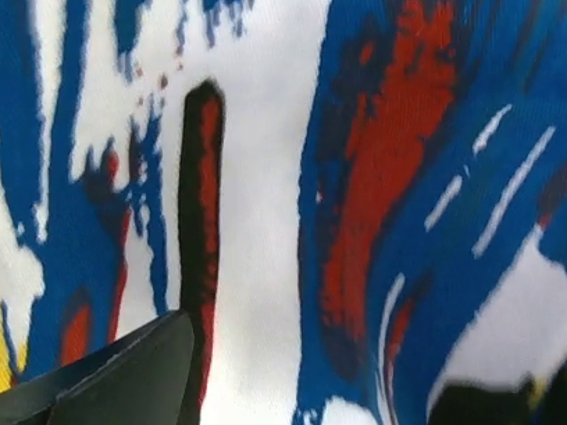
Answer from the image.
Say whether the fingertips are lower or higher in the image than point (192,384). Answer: higher
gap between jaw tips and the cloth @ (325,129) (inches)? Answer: approximately 2.2 inches
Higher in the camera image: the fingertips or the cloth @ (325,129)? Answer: the cloth @ (325,129)
